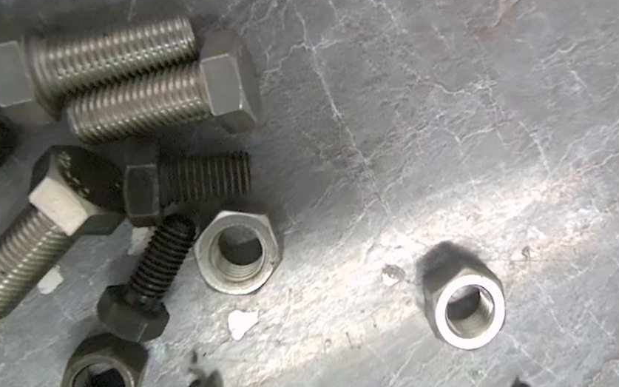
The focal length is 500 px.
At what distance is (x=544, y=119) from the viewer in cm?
15.8

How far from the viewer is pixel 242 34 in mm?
148

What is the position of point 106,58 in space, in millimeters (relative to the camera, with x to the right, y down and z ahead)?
(-53, -34, 133)

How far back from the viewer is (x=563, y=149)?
160 mm

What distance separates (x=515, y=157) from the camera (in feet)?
0.526

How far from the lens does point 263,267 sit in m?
0.152

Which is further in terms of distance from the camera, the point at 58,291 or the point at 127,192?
the point at 58,291

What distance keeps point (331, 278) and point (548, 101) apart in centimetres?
9.0

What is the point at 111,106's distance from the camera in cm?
13.7

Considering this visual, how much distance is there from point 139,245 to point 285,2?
8.3 centimetres

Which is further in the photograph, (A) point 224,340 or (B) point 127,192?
(A) point 224,340

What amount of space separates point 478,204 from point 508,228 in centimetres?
1.4

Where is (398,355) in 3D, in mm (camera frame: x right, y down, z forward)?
(31, 51, 175)

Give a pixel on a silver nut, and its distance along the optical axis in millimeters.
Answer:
[464,305], 169 millimeters

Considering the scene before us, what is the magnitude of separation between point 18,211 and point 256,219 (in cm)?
7.2

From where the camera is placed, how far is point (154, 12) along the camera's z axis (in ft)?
0.478

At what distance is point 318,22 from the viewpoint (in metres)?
0.148
